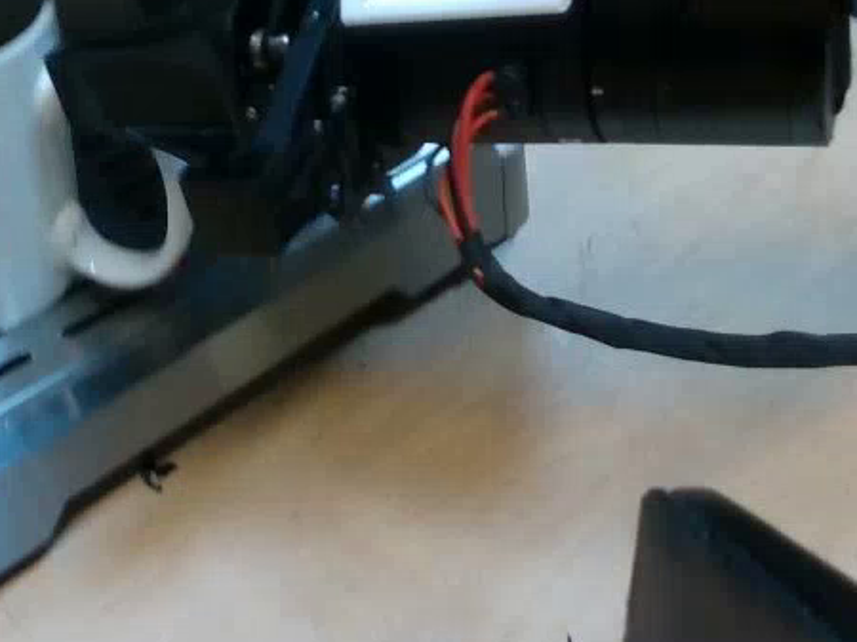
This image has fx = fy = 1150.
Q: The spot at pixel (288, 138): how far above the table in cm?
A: About 18.0 centimeters.
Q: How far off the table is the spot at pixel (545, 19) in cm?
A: About 20.0 centimeters.
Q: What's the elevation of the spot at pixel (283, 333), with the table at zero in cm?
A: About 3.3 centimeters.
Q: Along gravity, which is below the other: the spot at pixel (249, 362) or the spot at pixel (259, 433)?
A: The spot at pixel (259, 433).
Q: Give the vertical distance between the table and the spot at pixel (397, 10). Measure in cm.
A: About 19.4 centimeters.
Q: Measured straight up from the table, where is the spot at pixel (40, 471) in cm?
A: About 4.2 centimeters.
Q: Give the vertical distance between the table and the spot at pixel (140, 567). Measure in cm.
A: About 0.0 centimeters.
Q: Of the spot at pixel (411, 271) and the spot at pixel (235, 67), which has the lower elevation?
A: The spot at pixel (411, 271).
